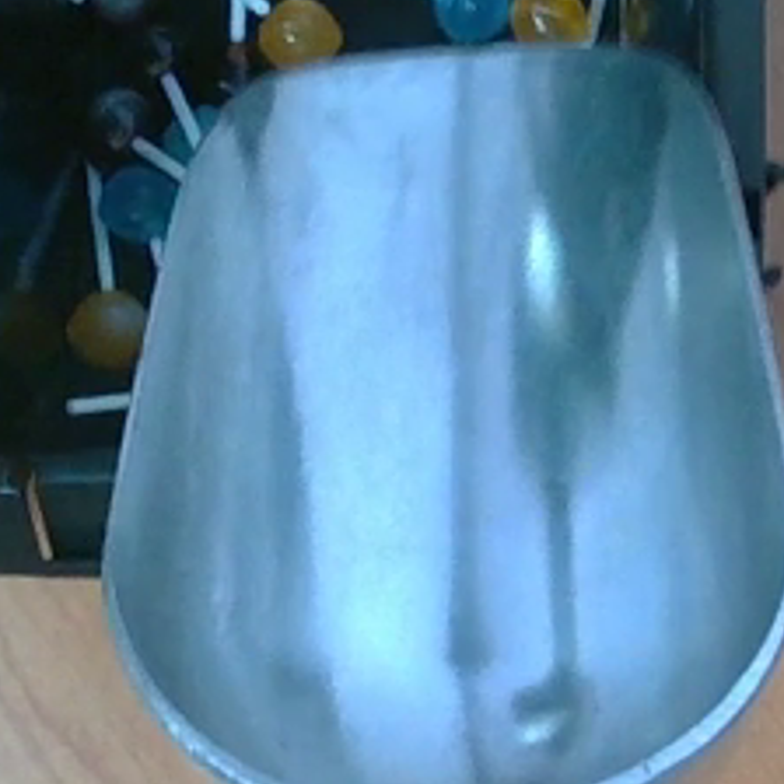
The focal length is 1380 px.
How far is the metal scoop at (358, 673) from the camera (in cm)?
10.5
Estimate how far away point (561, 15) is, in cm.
24.5
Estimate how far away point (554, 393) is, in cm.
12.1
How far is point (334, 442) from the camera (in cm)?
12.0
